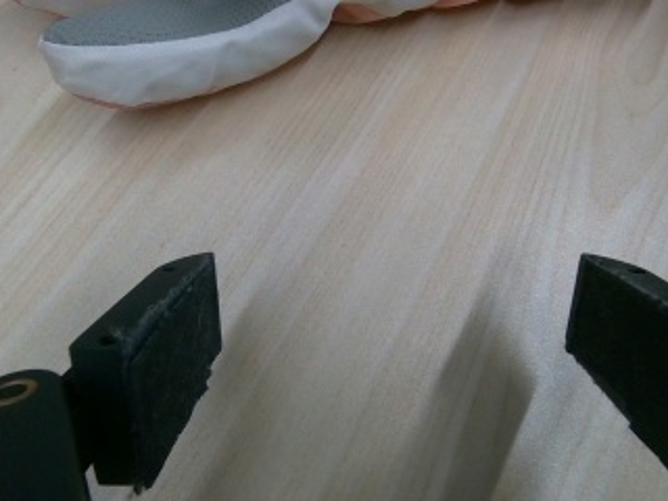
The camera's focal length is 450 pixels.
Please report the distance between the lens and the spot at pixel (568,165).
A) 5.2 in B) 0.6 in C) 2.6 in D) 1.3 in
A) 5.2 in
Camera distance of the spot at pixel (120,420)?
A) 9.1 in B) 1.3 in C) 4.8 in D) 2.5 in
D) 2.5 in
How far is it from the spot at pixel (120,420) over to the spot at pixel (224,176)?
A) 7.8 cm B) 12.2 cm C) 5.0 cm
A) 7.8 cm
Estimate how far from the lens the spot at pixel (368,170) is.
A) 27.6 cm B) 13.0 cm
B) 13.0 cm
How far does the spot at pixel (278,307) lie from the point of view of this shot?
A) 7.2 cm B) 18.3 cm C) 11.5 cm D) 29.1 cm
C) 11.5 cm
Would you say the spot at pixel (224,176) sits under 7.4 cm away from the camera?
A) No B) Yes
A) No
